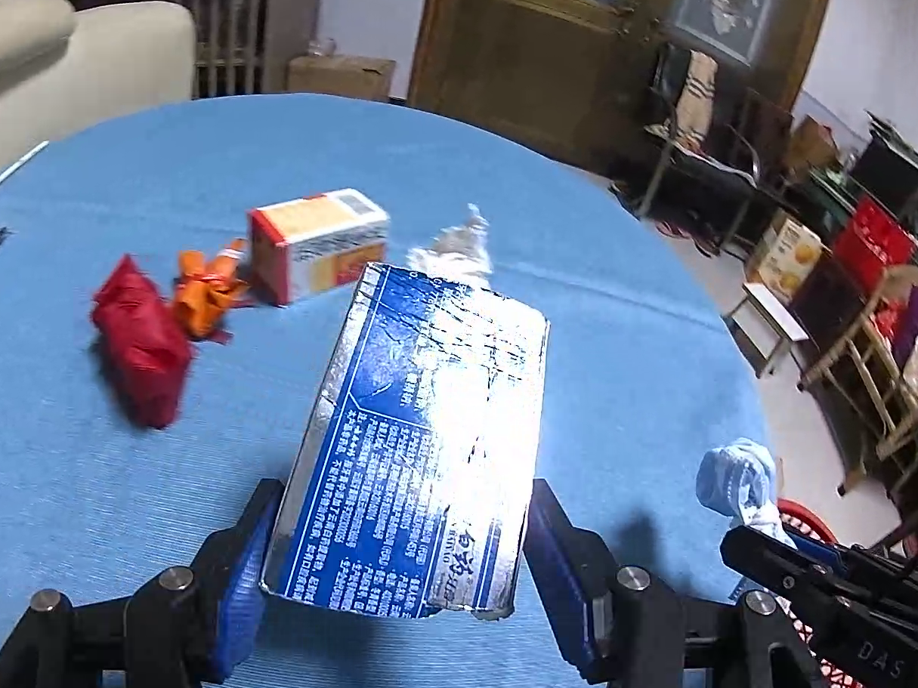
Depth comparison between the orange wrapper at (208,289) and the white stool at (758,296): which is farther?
white stool
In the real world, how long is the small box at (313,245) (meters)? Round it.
0.09
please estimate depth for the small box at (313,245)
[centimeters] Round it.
27
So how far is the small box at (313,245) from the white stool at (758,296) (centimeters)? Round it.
178
